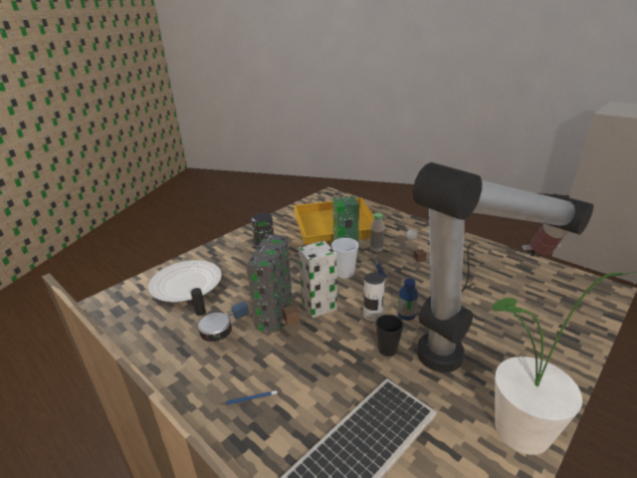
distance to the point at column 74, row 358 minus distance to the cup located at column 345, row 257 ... 1.02 m
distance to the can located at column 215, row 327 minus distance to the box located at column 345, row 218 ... -0.25 m
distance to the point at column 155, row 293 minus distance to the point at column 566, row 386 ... 0.48 m
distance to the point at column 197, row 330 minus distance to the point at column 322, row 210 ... -0.61 m
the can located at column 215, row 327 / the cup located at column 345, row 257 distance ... 0.43 m
